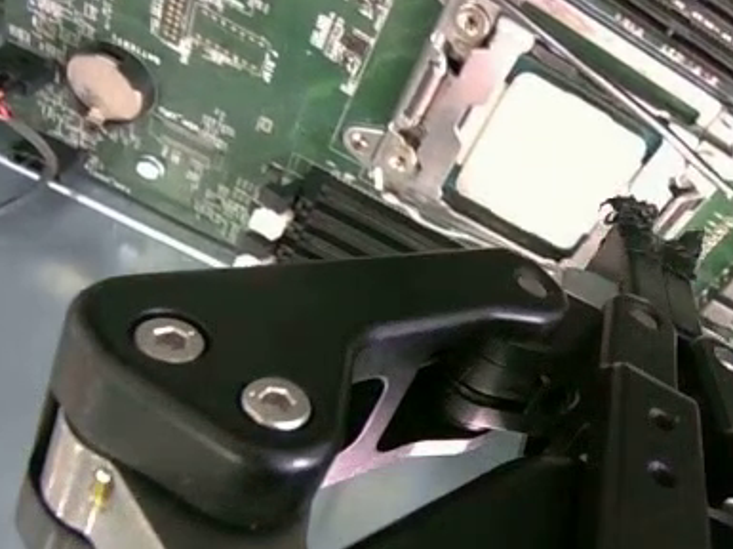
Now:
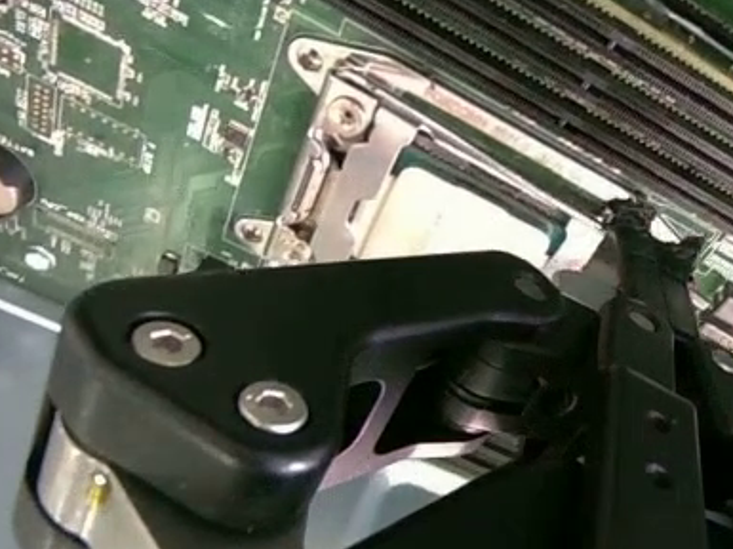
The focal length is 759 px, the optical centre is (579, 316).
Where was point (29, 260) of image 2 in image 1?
[140, 169]
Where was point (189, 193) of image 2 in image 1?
[304, 102]
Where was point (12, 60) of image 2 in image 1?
out of view
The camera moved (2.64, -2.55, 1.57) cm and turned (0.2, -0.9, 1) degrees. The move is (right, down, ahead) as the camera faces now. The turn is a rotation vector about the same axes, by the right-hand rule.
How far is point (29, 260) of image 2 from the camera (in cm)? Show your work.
Same point in image 1: (140, 169)
Lens distortion: too large to triangulate
Estimated depth ≈ 21.2 cm
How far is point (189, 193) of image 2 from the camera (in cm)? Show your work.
Same point in image 1: (304, 102)
Lens distortion: small
Corrected for the turn = (304, 102) rotated by (-0.2, 0.9, -1) degrees = (314, 111)
Disparity in x = 314 − 189 = 125 px
Pixels from centre = 314 − 579 = -265 px
Depth = (focal length × move right − pixels from centre × move ahead) ÷ disparity = (759 × 2.64 − (-265) × 1.57) ÷ 125 = (2003.76 − (-416.05)) ÷ 125 = 2419.81 ÷ 125 = 19.4 cm
